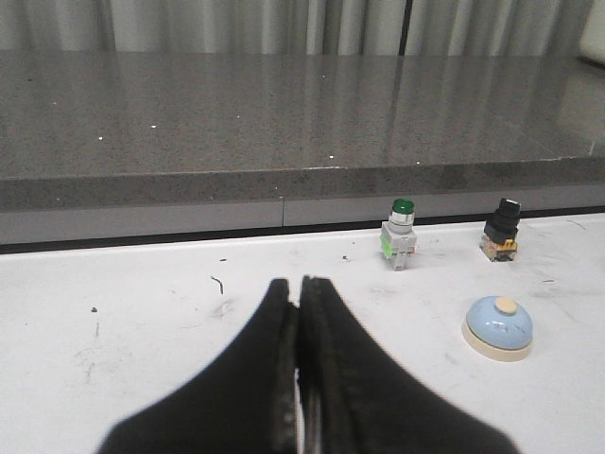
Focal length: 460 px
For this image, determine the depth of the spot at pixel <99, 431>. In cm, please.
About 35.4 cm.

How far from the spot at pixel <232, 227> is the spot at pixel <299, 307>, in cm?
Around 48.2 cm, point to point.

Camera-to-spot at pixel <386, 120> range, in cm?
Close to 72.2 cm.

